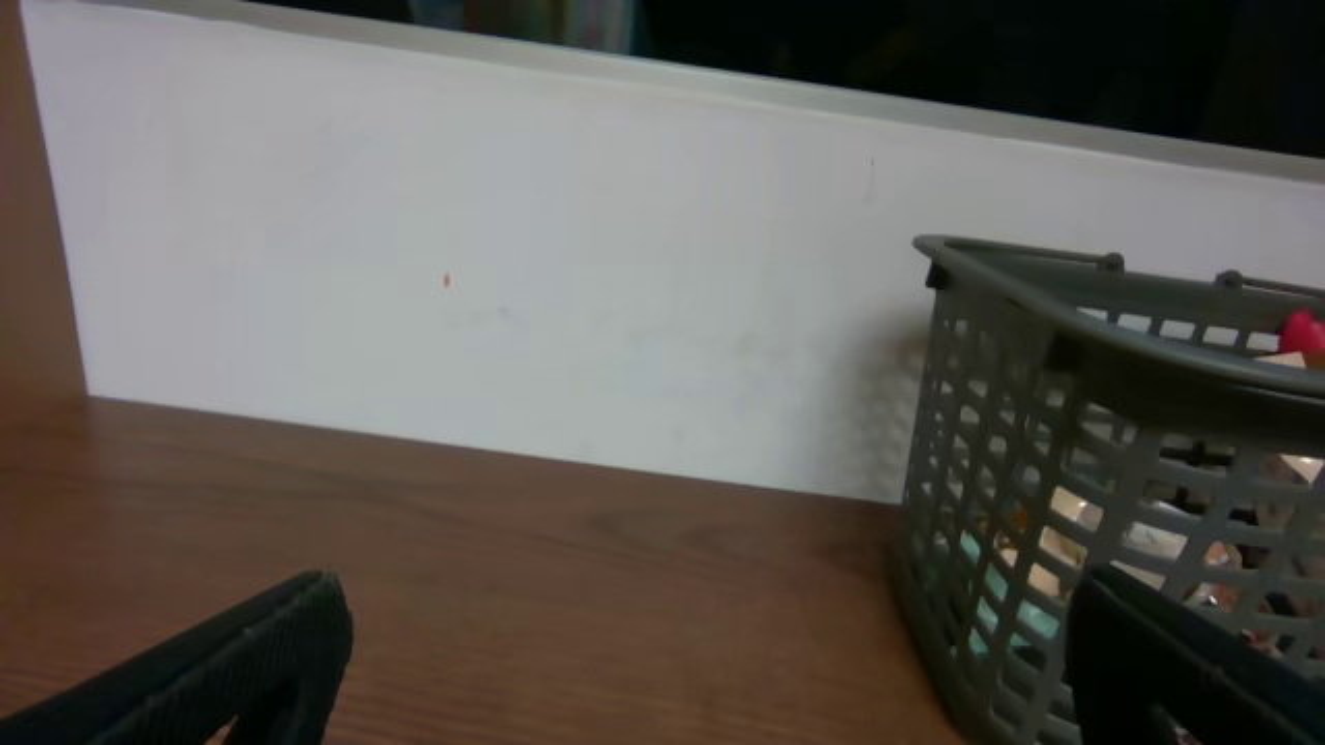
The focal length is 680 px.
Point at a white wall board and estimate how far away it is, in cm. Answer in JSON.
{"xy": [669, 330], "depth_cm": 63.2}
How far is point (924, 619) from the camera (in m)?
0.476
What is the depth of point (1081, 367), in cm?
29.0
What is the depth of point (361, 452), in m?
0.640
